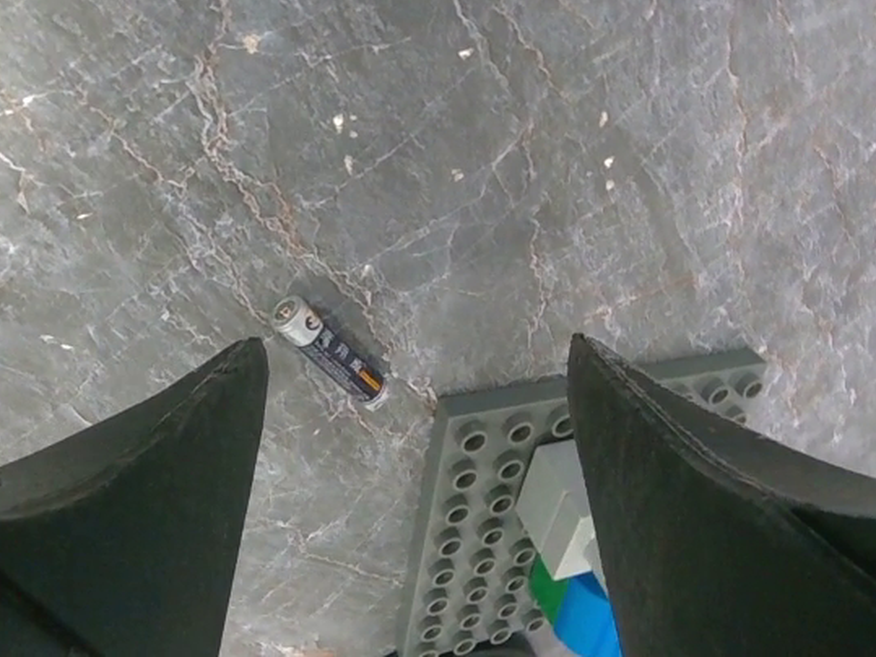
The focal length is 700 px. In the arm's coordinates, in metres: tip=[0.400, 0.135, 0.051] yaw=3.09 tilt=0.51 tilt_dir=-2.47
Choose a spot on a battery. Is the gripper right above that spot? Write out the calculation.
Battery: pixel (296, 322)
Spot straight below the gripper: (357, 263)
Offset right in the image ≈ -0.019 m
Offset up in the image ≈ -0.008 m
Image right, in the arm's axes = (cos(yaw), sin(yaw)) = (cos(3.09), sin(3.09)) = (-0.999, 0.052)
Image up, in the arm's axes = (-sin(yaw), cos(yaw)) = (-0.052, -0.999)
Move = offset right × image right + offset up × image up = -0.019 × (-0.999, 0.052) + (-0.008) × (-0.052, -0.999) = (0.019, 0.007) m
Target = tip + move = (0.400, 0.135) + (0.019, 0.007) = (0.419, 0.142) m
Length of the move = √(0.019² + 0.007²) = 0.02025 m
Lined up (within 0.02 m)? 0.02025 ≥ 0.02, so no
